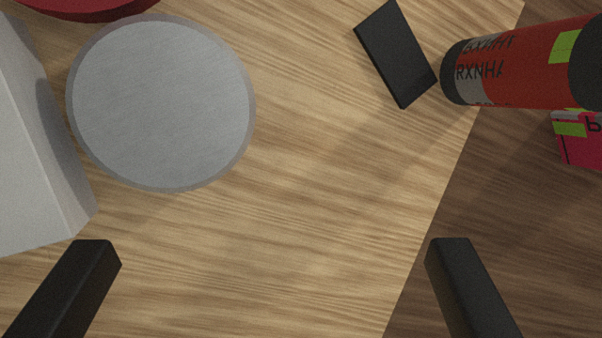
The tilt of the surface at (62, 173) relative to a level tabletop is 90°.
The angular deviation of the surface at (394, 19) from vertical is 90°.
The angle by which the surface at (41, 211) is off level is 0°.
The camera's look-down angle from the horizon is 70°.
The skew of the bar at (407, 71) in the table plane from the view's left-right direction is 53°.
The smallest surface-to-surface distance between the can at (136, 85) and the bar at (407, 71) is 75 millimetres.
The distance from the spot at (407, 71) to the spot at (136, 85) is 162 millimetres.
